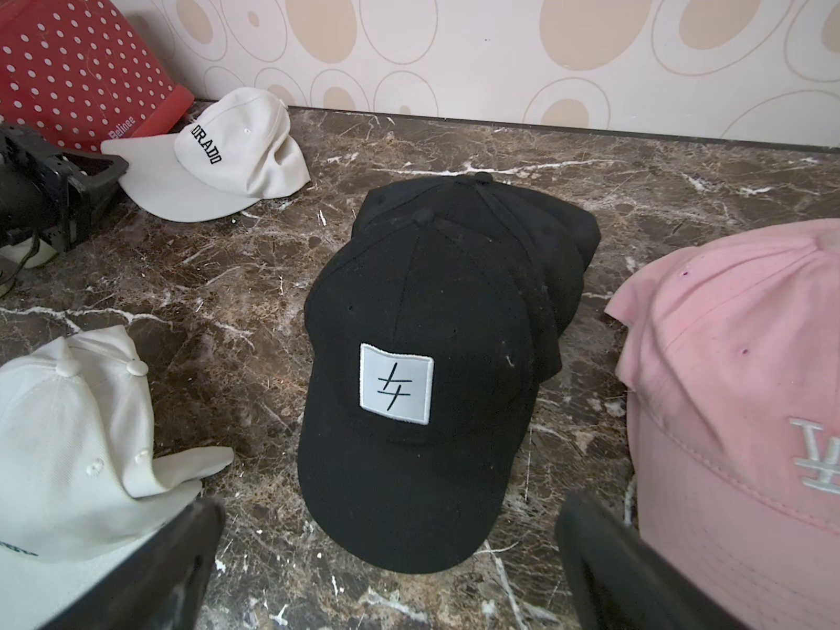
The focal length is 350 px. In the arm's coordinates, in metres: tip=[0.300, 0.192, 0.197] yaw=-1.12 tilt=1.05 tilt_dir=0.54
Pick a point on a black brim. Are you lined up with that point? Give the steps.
Black brim: at (390, 545)
Going straight down, the gripper lands at: (431, 541)
Offset right in the image ≈ -0.028 m
Offset up in the image ≈ -0.002 m
Image right, in the arm's axes = (cos(yaw), sin(yaw)) = (cos(-1.12), sin(-1.12)) = (0.436, -0.900)
Image up, in the arm's axes = (-sin(yaw), cos(yaw)) = (0.900, 0.436)
Move = offset right * image right + offset up * image up = -0.028 * (0.436, -0.900) + (-0.002) * (0.900, 0.436) = (-0.014, 0.024) m
Target = tip + move = (0.300, 0.192) + (-0.014, 0.024) = (0.286, 0.216) m
Length of the move = sqrt((-0.014)^2 + 0.024^2) = 0.028 m
Lined up (within 0.02 m)? 0.028 >= 0.02, so no
